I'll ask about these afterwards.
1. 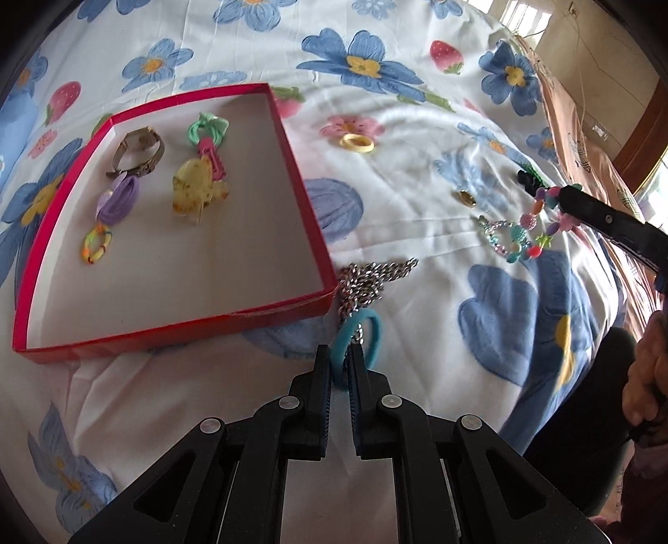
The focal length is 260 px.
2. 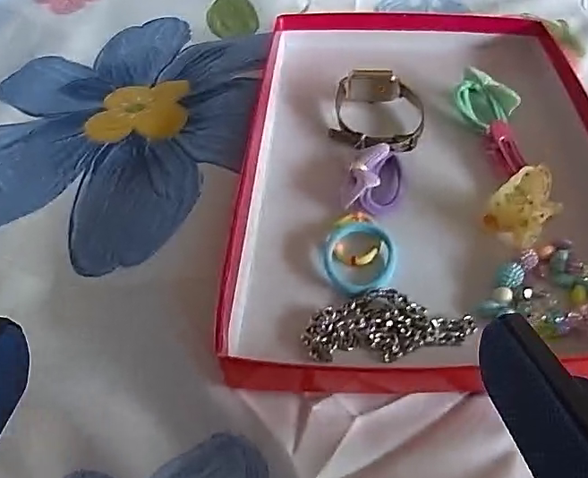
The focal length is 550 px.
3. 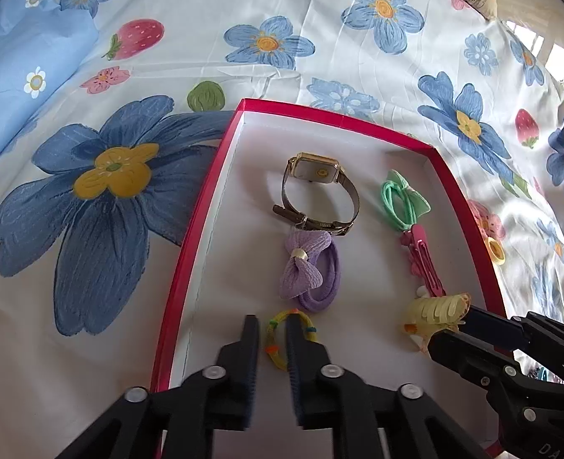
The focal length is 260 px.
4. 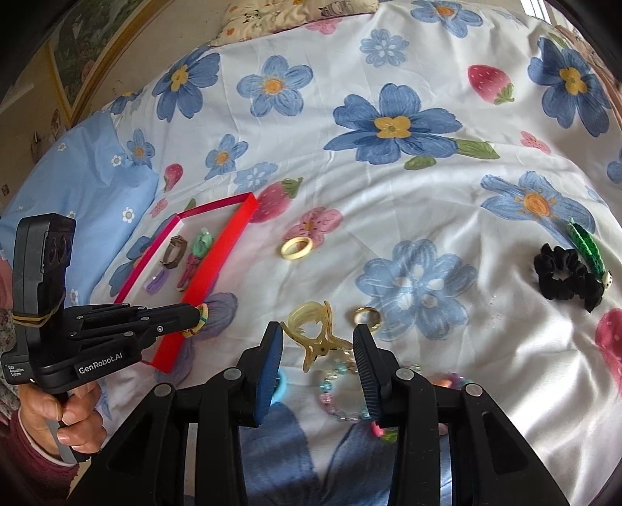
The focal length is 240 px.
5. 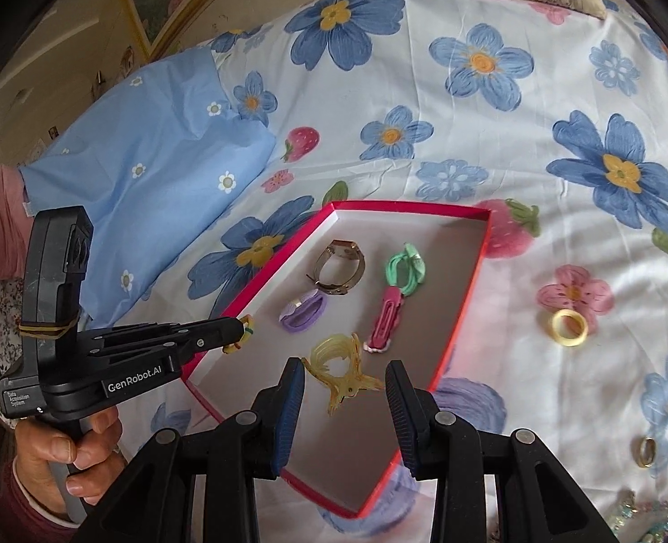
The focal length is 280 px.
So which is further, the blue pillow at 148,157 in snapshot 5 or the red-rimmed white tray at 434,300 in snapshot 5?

The blue pillow.

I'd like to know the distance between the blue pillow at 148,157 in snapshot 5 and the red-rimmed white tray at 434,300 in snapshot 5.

About 79.9 cm apart.

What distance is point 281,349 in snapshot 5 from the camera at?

It's about 24.5 cm away.

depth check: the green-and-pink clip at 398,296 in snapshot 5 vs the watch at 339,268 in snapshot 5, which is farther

The watch, by depth.

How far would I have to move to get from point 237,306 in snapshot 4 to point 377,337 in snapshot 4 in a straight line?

Best guess: 14.8 cm.

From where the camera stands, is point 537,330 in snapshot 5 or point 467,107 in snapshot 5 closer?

It looks like point 537,330 in snapshot 5 is nearer.

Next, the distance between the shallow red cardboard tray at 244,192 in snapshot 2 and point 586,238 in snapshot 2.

Straight line: 18.7 cm.

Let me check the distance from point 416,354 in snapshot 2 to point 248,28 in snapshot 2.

~34.8 cm

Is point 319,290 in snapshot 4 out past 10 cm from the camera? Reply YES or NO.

YES

